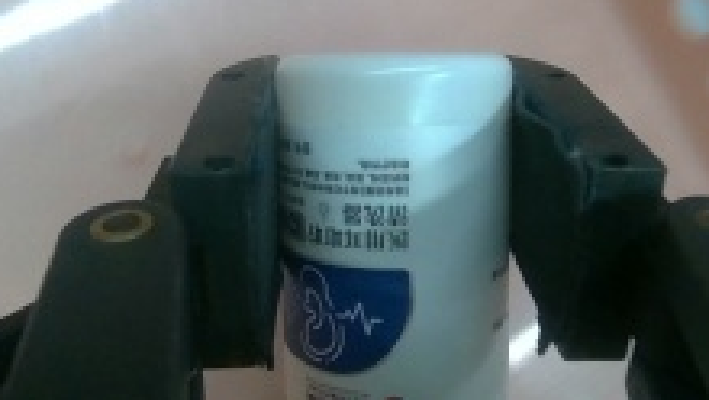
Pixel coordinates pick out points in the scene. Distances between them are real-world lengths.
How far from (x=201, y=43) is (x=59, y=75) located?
27 millimetres

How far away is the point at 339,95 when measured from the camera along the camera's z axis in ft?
0.29

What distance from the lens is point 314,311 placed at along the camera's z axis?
9.7 cm

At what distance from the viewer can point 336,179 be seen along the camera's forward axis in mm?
92

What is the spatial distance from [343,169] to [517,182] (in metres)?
0.03

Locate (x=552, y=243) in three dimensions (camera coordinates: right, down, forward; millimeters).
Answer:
(24, 5, 86)

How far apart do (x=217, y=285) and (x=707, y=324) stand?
0.169ft

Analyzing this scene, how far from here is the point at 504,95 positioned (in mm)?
95

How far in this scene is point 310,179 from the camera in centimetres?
9.3

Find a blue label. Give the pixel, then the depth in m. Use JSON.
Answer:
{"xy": [352, 317], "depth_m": 0.095}

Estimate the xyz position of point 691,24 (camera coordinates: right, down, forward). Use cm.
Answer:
(6.1, -3.2, 12.4)

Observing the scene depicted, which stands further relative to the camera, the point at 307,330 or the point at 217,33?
the point at 217,33

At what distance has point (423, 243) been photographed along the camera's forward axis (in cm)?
9.3

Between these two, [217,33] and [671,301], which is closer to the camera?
[671,301]

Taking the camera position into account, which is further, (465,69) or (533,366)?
(533,366)

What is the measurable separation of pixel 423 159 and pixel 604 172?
0.02 metres

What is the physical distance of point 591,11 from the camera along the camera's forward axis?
141 mm

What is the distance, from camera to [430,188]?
0.09 m
